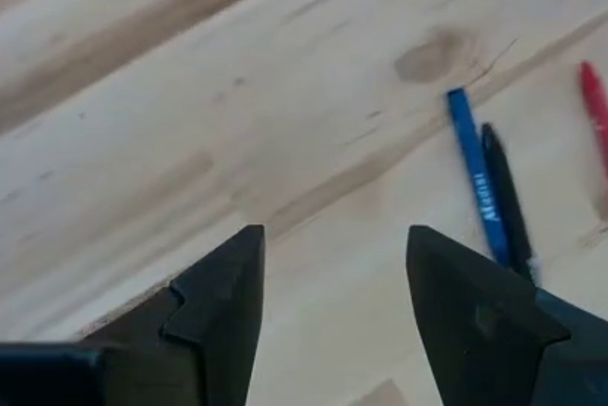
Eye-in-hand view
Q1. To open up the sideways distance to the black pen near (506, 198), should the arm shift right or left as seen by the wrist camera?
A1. Left.

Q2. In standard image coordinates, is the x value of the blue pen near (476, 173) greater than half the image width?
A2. Yes.

